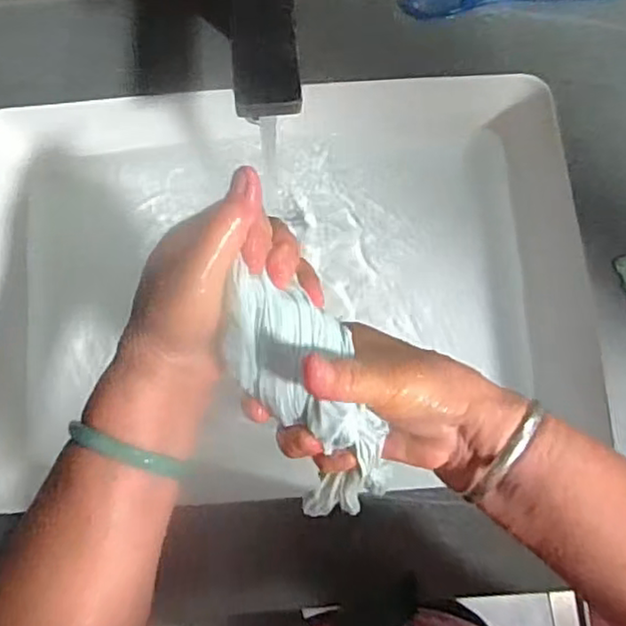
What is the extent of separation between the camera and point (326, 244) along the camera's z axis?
0.639 metres

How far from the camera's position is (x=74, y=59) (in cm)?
55.0

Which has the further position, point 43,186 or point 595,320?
point 43,186

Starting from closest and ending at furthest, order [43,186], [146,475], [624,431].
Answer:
[146,475] → [624,431] → [43,186]

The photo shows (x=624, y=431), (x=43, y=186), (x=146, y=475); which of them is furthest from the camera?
(x=43, y=186)

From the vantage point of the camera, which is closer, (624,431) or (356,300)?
(624,431)

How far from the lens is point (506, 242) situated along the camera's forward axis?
2.020 feet

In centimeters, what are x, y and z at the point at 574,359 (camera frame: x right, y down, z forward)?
(20.6, 3.2, 55.1)

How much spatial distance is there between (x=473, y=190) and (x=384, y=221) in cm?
8.9

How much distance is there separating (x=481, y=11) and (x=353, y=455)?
41.4 cm

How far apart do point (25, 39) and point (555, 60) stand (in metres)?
0.474

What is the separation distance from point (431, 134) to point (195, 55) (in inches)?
9.30

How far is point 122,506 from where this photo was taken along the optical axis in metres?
0.351

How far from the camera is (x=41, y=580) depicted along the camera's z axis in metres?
0.336

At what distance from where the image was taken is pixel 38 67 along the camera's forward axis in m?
0.553

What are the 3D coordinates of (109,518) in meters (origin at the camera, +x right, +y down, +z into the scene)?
(-0.110, 0.107, 0.347)

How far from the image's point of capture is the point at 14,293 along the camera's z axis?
56.1cm

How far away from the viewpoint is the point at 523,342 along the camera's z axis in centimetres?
60.3

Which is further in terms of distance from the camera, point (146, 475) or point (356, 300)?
point (356, 300)

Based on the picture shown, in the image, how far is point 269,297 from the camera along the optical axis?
0.360m

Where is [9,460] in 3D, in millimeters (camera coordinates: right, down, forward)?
(-246, 115, 512)

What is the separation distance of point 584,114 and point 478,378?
0.298 metres

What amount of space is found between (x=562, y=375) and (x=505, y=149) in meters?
0.207
